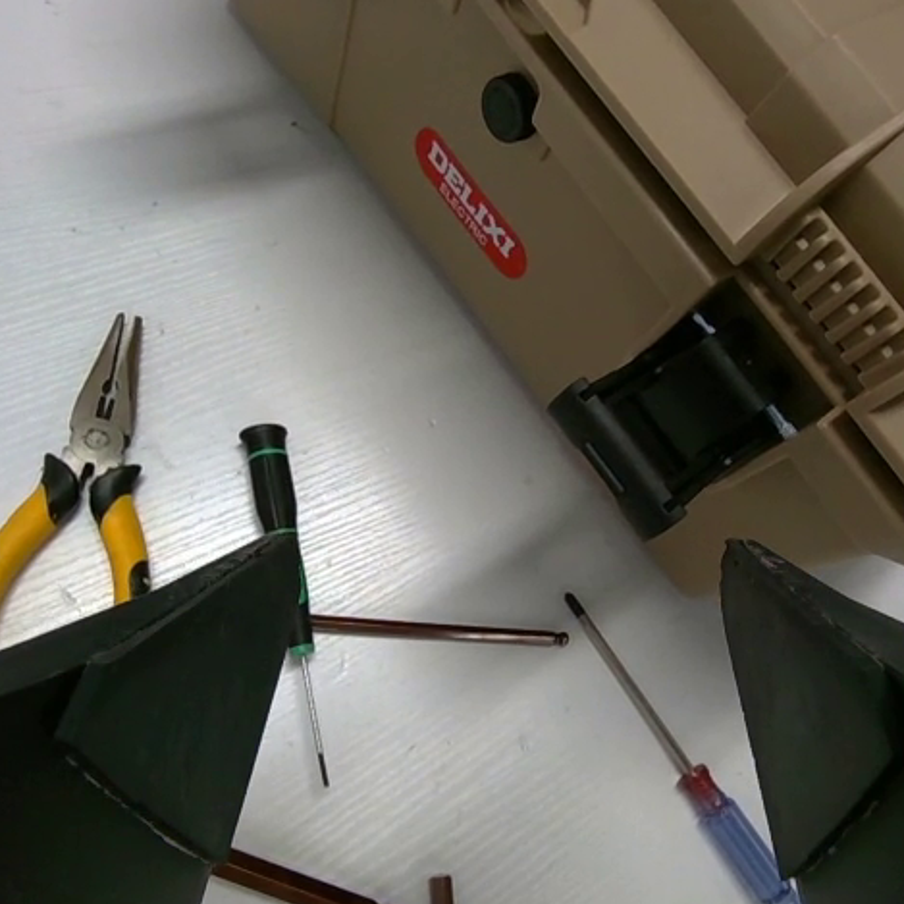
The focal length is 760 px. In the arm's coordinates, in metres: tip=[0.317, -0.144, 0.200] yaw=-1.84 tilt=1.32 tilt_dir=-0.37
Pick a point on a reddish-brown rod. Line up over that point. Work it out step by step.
Reddish-brown rod: at (436, 629)
Where the gripper would land: (350, 684)
Offset right in the image: about 0.034 m
Offset up in the image: about 0.025 m
Image right, in the arm's axes = (cos(yaw), sin(yaw)) = (cos(-1.84), sin(-1.84)) = (-0.266, -0.964)
Image up, in the arm's axes = (-sin(yaw), cos(yaw)) = (0.964, -0.266)
Move = offset right * image right + offset up * image up = 0.034 * (-0.266, -0.964) + 0.025 * (0.964, -0.266) = (0.015, -0.039) m
Goal = tip + move = (0.317, -0.144) + (0.015, -0.039) = (0.332, -0.183) m
Distance to move = sqrt(0.015^2 + (-0.039)^2) = 0.042 m
Already lined up (within 0.02 m)? 0.042 >= 0.02, so no
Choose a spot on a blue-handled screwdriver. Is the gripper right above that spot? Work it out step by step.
Blue-handled screwdriver: at (737, 841)
Where the gripper would land: (350, 684)
Offset right in the image: about 0.175 m
Offset up in the image: about -0.060 m
Image right, in the arm's axes = (cos(yaw), sin(yaw)) = (cos(-1.84), sin(-1.84)) = (-0.266, -0.964)
Image up, in the arm's axes = (-sin(yaw), cos(yaw)) = (0.964, -0.266)
Move = offset right * image right + offset up * image up = 0.175 * (-0.266, -0.964) + (-0.060) * (0.964, -0.266) = (-0.104, -0.153) m
Goal = tip + move = (0.317, -0.144) + (-0.104, -0.153) = (0.213, -0.297) m
Distance to move = sqrt((-0.104)^2 + (-0.153)^2) = 0.185 m
Lined up (within 0.02 m)? 0.185 >= 0.02, so no
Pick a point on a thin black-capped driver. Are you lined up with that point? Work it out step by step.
Thin black-capped driver: at (270, 482)
Where the gripper would land: (350, 684)
Offset right in the image: about -0.044 m
Offset up in the image: about 0.076 m
Image right, in the arm's axes = (cos(yaw), sin(yaw)) = (cos(-1.84), sin(-1.84)) = (-0.266, -0.964)
Image up, in the arm's axes = (-sin(yaw), cos(yaw)) = (0.964, -0.266)
Move = offset right * image right + offset up * image up = -0.044 * (-0.266, -0.964) + 0.076 * (0.964, -0.266) = (0.085, 0.022) m
Goal = tip + move = (0.317, -0.144) + (0.085, 0.022) = (0.402, -0.122) m
Distance to move = sqrt(0.085^2 + 0.022^2) = 0.088 m
Lined up (within 0.02 m)? 0.088 >= 0.02, so no
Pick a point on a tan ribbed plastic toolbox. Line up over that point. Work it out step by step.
Tan ribbed plastic toolbox: at (856, 214)
Where the gripper would land: (350, 684)
Offset right in the image: about 0.093 m
Offset up in the image: about 0.102 m
Image right, in the arm's axes = (cos(yaw), sin(yaw)) = (cos(-1.84), sin(-1.84)) = (-0.266, -0.964)
Image up, in the arm's axes = (-sin(yaw), cos(yaw)) = (0.964, -0.266)
Move = offset right * image right + offset up * image up = 0.093 * (-0.266, -0.964) + 0.102 * (0.964, -0.266) = (0.074, -0.117) m
Goal = tip + move = (0.317, -0.144) + (0.074, -0.117) = (0.391, -0.261) m
Distance to move = sqrt(0.074^2 + (-0.117)^2) = 0.138 m
Already lined up (within 0.02 m)? 0.138 >= 0.02, so no
